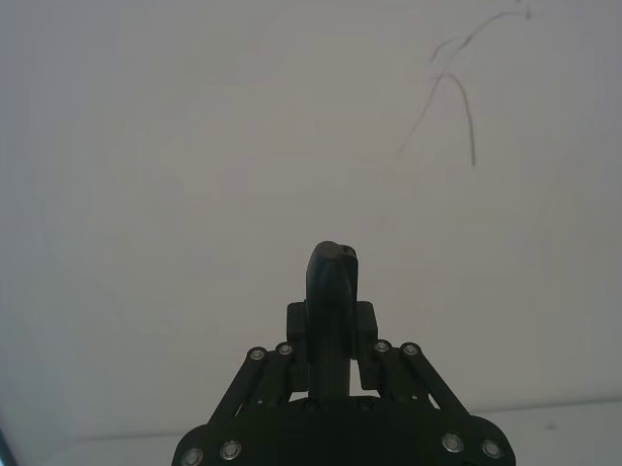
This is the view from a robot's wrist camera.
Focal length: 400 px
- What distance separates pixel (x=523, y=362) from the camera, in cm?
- Looks like 52.0 cm.
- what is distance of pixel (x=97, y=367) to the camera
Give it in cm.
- That's 56.7 cm.
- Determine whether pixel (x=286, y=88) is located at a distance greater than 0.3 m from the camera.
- yes
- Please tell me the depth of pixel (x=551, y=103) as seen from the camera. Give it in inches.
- 16.2 in.
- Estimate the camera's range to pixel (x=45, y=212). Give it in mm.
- Somewhere near 481 mm.
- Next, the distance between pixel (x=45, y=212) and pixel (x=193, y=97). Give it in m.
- About 0.237 m apart.
